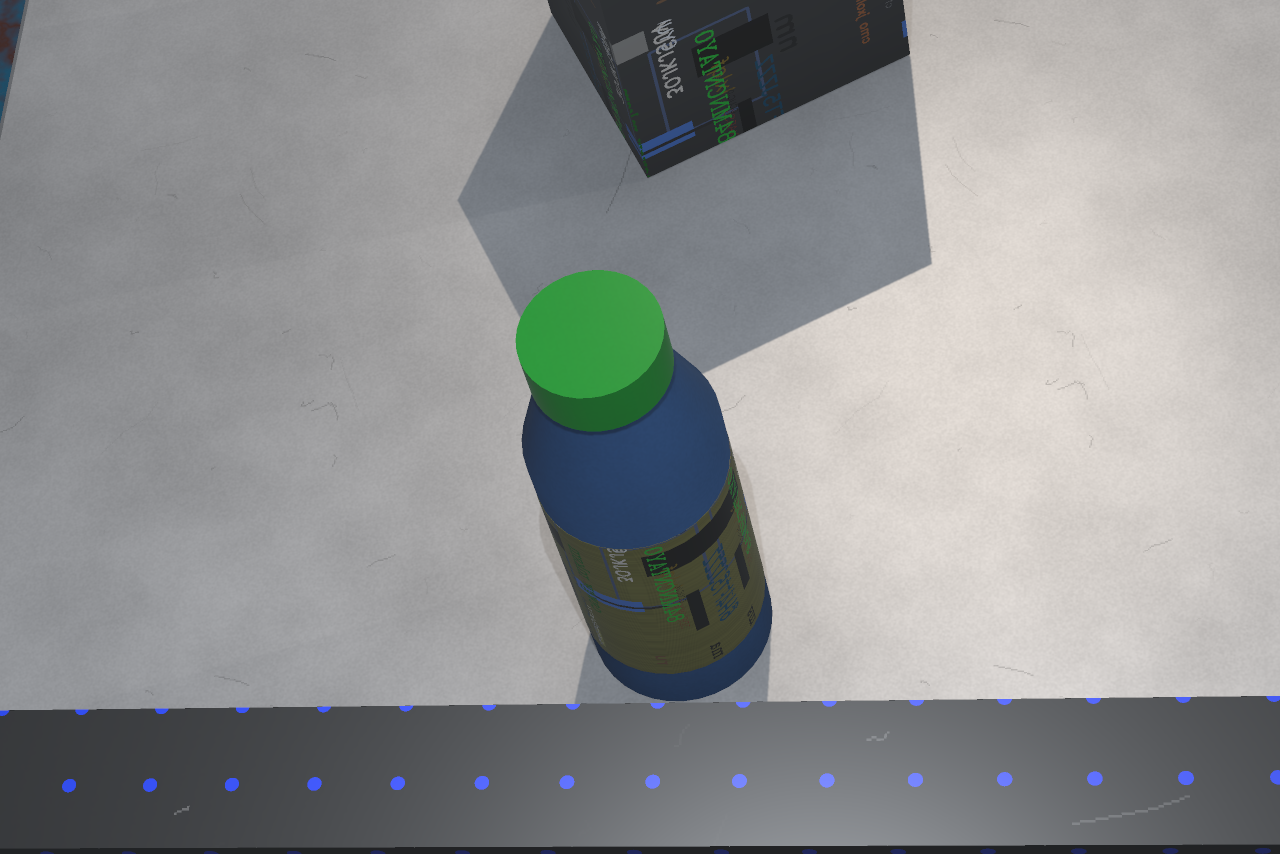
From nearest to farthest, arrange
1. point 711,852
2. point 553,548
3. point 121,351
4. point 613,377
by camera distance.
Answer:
point 711,852, point 613,377, point 553,548, point 121,351

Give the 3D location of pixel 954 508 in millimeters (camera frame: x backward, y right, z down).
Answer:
(-696, 74, 19)

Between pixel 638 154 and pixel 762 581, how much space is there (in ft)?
0.444

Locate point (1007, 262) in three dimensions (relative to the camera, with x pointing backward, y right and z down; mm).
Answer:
(-729, 91, -41)

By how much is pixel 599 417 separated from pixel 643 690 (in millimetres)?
117

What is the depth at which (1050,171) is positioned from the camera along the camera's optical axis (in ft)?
2.428

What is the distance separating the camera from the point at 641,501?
0.604 m

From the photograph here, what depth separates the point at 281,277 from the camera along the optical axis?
76.1cm

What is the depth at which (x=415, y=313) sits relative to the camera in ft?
2.457

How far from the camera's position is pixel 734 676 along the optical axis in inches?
26.78

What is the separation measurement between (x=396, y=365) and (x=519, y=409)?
3.6 cm

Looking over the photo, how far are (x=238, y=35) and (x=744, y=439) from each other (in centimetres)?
19.6

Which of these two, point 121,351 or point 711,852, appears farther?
point 121,351

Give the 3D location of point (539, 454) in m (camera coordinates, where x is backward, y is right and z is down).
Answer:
(-0.607, -0.021, 0.006)

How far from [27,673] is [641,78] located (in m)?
0.208

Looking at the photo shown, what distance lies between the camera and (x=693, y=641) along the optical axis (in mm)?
658

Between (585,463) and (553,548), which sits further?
(553,548)

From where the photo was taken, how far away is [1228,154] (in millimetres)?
734

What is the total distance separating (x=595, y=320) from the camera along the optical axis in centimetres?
58.6

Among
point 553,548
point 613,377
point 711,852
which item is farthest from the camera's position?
point 553,548

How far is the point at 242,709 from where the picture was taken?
1.292 ft

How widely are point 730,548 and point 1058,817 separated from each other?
27.4 centimetres
